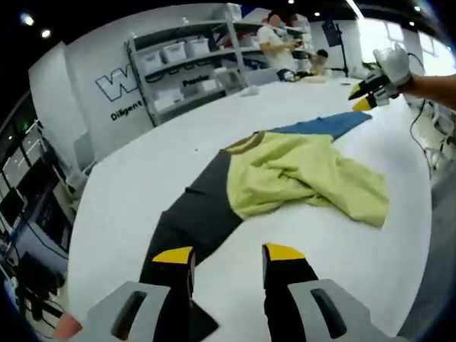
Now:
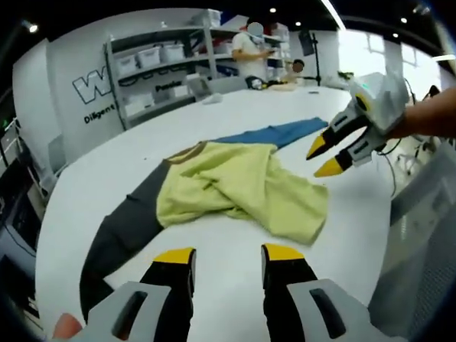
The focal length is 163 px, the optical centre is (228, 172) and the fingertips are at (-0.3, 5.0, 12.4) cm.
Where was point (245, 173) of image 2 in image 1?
[315, 162]
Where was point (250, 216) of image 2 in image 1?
[331, 203]
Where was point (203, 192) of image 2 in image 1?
[278, 181]
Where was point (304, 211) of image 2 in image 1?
[373, 196]
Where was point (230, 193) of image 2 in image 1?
[311, 181]
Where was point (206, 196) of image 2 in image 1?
[284, 185]
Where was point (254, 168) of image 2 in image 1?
[322, 157]
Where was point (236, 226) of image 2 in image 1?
[319, 213]
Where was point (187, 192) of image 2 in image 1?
[263, 182]
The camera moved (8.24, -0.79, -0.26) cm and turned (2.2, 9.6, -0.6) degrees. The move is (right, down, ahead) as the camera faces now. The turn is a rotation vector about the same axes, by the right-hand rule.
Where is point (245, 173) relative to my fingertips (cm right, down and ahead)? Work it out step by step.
Match in image 1: (315, 162)
Lens distortion: too large to triangulate
Depth by eye: about 29.4 cm
Right of the camera = (x - centre x) * depth / focal length = (245 - 228) * 29.4 / 163 = 3.1 cm
Down from the camera = (y - centre y) * depth / focal length = (173 - 172) * 29.4 / 163 = 0.2 cm
Offset = (right, down, depth) - fingertips = (3.1, 0.2, 29.4) - (-0.3, 5.0, 12.4) = (3.4, -4.8, 17.0) cm
If I closed now, would that point be between the fingertips? no
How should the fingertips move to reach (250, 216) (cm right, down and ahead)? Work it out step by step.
Match in image 1: (331, 203)
Lens distortion: too large to triangulate
Depth by eye: about 23.1 cm
Right of the camera: about 3.2 cm
Down from the camera: about 6.5 cm
Offset = (right, down, depth) - fingertips = (3.2, 6.5, 23.1) - (-0.3, 5.0, 12.4) = (3.5, 1.5, 10.7) cm
If I closed now, would that point be between the fingertips? no
